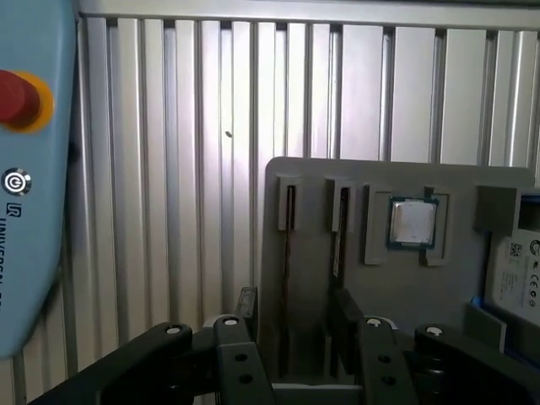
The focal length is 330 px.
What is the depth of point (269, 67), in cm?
24.1
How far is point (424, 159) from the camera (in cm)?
25.2
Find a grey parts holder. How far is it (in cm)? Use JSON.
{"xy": [413, 287], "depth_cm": 25.5}
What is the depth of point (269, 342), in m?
0.249
